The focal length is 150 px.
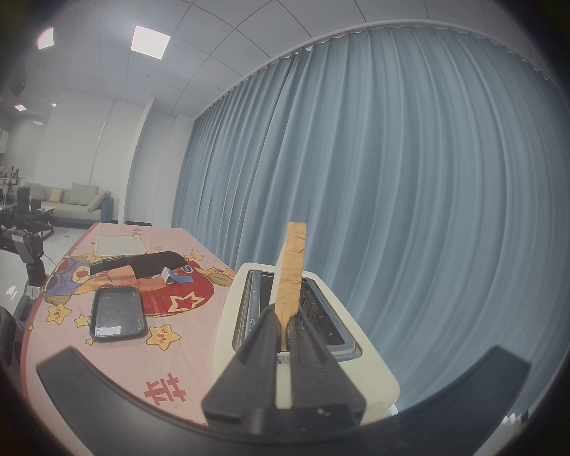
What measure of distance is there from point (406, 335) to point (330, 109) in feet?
4.681

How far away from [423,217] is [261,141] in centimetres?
129.9

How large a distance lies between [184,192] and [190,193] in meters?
0.452

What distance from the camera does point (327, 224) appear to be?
85.3 cm

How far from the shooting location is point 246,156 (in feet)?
4.483

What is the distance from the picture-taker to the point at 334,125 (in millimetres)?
825

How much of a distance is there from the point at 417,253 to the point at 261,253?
99.5cm

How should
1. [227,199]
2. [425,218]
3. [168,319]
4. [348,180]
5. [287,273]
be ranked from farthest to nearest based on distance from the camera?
[227,199] > [348,180] > [425,218] > [168,319] > [287,273]

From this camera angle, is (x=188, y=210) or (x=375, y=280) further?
(x=188, y=210)

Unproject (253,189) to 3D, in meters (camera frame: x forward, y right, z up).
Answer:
(1.228, -0.256, 0.311)

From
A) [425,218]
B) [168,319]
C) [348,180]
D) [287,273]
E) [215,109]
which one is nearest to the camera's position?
[287,273]

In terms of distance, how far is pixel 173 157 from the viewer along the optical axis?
2.995 meters

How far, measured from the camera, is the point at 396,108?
60.4 centimetres

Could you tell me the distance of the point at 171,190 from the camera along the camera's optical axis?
124.63 inches

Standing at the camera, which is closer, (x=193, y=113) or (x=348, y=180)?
(x=348, y=180)

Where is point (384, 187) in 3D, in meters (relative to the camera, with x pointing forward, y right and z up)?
(0.676, 0.495, 0.201)

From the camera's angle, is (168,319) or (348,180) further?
(348,180)

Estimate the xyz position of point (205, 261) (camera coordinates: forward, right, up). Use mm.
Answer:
(563, -313, -136)

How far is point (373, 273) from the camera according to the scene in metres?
0.668

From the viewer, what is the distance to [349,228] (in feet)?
2.500

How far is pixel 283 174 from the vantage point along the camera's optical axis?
1.108 m

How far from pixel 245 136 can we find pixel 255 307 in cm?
173.3

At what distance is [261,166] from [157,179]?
3.401 m
